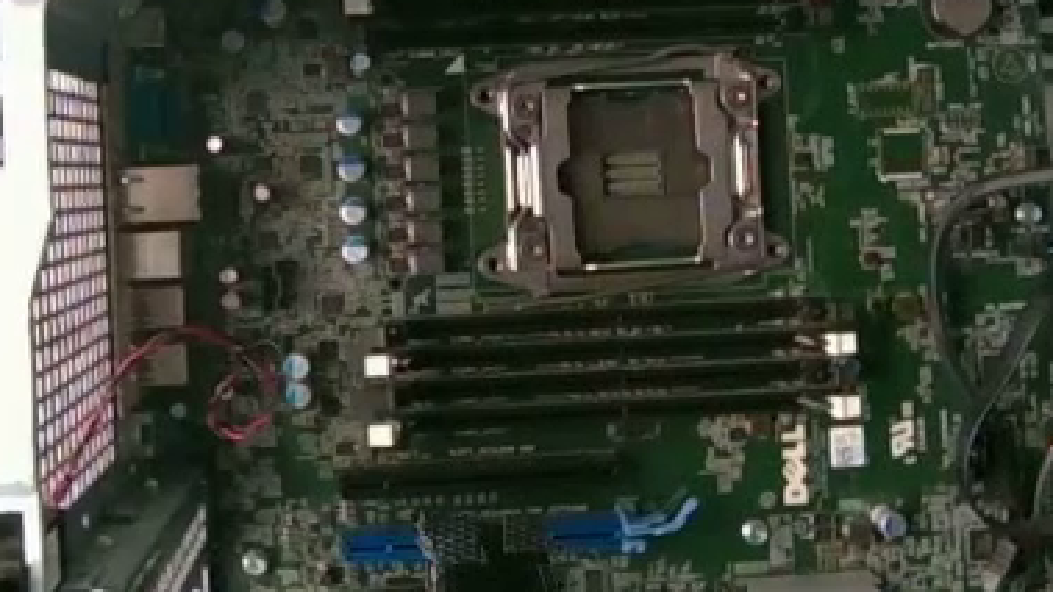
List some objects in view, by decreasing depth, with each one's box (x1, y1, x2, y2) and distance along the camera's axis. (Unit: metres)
1. blue plastic part: [545, 511, 645, 556], 0.354 m
2. blue plastic part: [342, 525, 431, 567], 0.353 m
3. blue plastic part: [617, 498, 700, 539], 0.349 m

